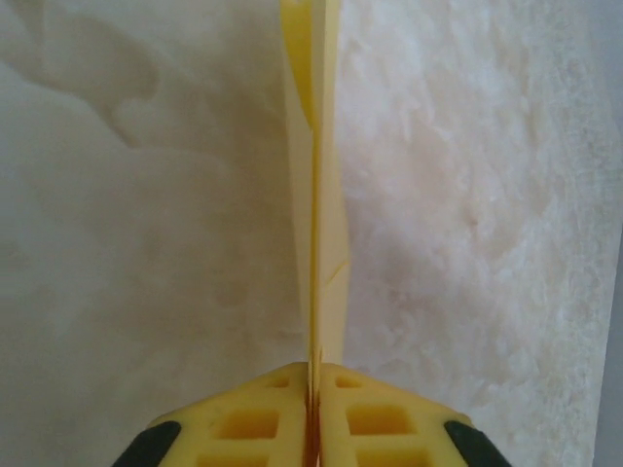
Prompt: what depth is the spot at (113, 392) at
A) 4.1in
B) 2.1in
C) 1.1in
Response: A

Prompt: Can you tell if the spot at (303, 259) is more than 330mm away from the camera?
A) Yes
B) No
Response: B

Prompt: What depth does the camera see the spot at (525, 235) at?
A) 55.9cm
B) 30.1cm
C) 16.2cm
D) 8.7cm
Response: B

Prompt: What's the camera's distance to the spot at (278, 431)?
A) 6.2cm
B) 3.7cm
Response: A

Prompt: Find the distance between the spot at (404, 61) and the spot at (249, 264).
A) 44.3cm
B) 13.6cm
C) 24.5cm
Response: B

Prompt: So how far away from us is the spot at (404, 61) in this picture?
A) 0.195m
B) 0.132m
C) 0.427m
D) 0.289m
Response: A

